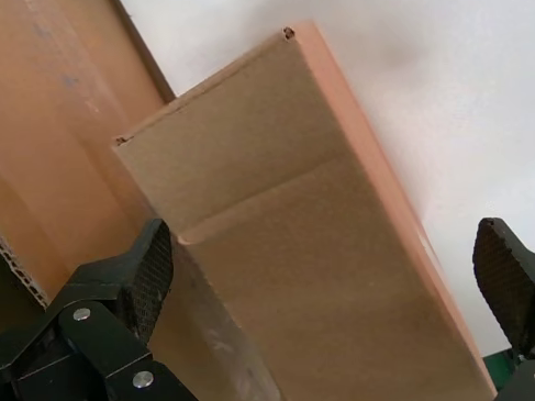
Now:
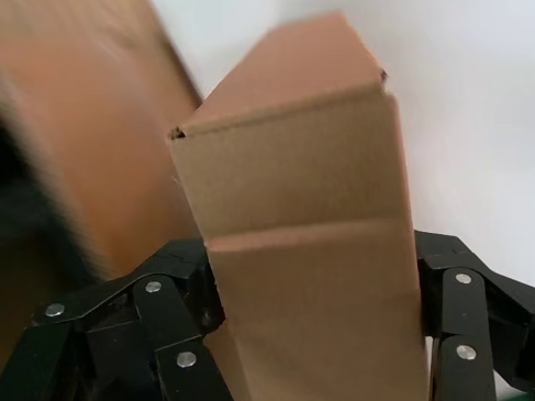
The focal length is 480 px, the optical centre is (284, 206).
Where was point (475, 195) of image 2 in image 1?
[419, 135]
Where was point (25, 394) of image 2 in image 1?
on the gripper
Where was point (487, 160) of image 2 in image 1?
[432, 95]
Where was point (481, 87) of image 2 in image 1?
[425, 7]
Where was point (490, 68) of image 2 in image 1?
out of view
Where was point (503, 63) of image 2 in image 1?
out of view
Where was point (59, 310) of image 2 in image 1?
on the gripper
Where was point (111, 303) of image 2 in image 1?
on the gripper
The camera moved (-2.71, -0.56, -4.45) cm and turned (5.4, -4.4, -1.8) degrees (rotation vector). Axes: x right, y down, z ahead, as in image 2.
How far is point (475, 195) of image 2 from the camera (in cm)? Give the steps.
Match in image 1: (419, 135)
Lens distortion: small
With the camera's turn undone = (419, 135) rotated by (-5.4, 4.4, 1.8) degrees = (460, 184)
Parallax in x = 460 − 475 = -15 px
Pixels from centre = 460 − 284 = 176 px
Depth = (focal length × move right − pixels from centre × move ahead) ÷ parallax = (480 × (-2.71) − 176 × (-4.45)) ÷ (-15) = (-1300.8 − (-783.2)) ÷ (-15) = -517.6 ÷ (-15) = 34.5 cm
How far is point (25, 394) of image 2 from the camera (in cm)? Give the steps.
Match in image 1: it moves with the camera, so can't triangulate
Depth ≈ 8.7 cm
